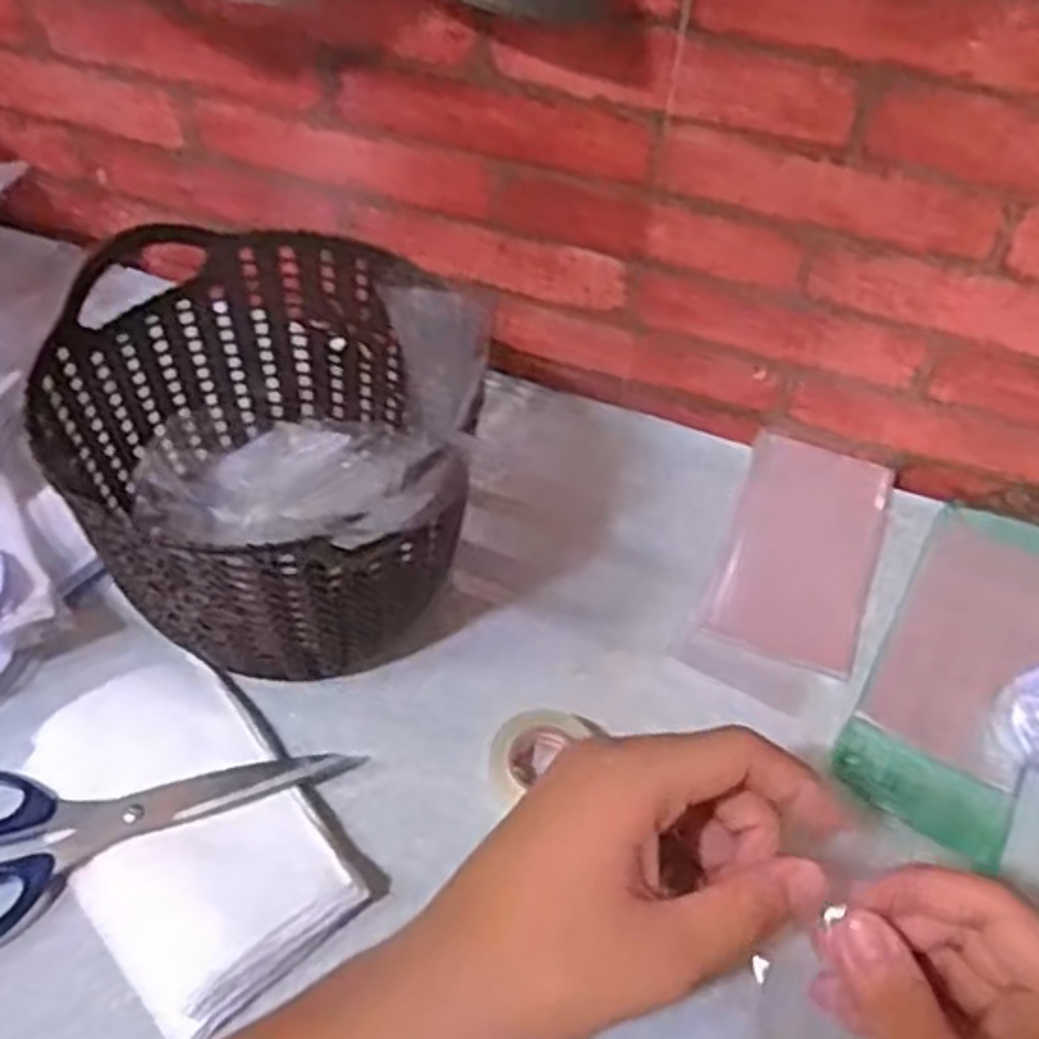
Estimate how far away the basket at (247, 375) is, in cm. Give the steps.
Opposite edges: (247, 231), (247, 677)
Actual size ≈ 18.2 cm
Size in pixels = 677 − 231 = 446 px
Focal length ≈ 1060 px
Distance from the camera = focal length × actual size ÷ size in pixels = 1060 × 18.2 ÷ 446 = 43.3 cm
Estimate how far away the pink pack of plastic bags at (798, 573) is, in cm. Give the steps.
Opposite edges: (841, 453), (751, 696)
Actual size ≈ 12.1 cm
Size in pixels = √((841 − 751)² + (696 − 453)²) = 259 px
Distance from the camera = focal length × actual size ÷ size in pixels = 1060 × 12.1 ÷ 259 = 49.5 cm
